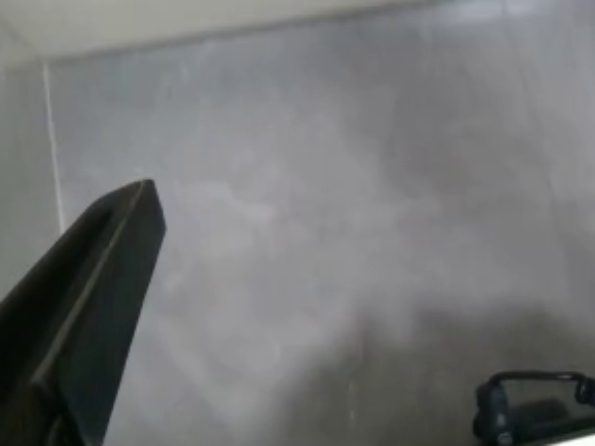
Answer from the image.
(1) Along the optical axis, what's the offset from the spot at pixel (525, 413) to the spot at pixel (463, 362), in mm?
Solution: 210 mm.
(2) what is distance of the spot at pixel (372, 321) to the camera
Answer in mm.
Solution: 729 mm.
(3) Tell me how far it is between the spot at pixel (505, 248) and the spot at pixel (525, 413). Answer in mm.
Solution: 265 mm.
(4) Which is farther out, the spot at pixel (519, 85) or the spot at pixel (538, 444)?
Solution: The spot at pixel (519, 85).
(5) Depth reading at the spot at pixel (505, 248), in mm?
Solution: 736 mm.
(6) Say whether the spot at pixel (306, 118) is located less than 400 mm from the camera that shot this.
Solution: No.
